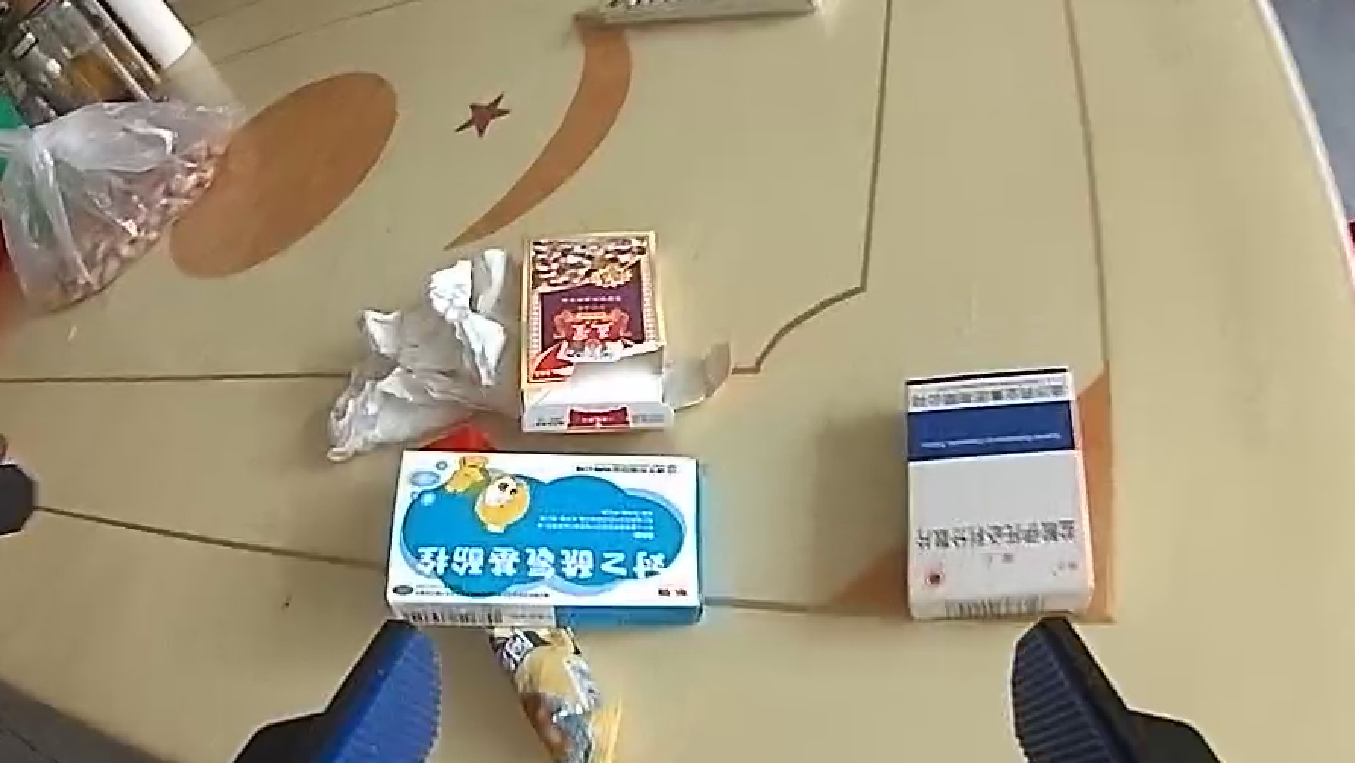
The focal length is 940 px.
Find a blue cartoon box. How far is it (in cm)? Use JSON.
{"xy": [550, 543], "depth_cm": 32.5}
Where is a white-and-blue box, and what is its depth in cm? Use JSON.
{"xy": [991, 497], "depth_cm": 30.5}
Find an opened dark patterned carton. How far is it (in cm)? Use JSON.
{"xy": [591, 330], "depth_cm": 38.5}
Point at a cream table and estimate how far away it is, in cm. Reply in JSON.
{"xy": [1158, 216], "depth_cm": 37.0}
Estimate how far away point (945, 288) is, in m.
0.383
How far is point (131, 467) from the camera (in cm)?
48.8
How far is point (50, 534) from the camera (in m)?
0.483
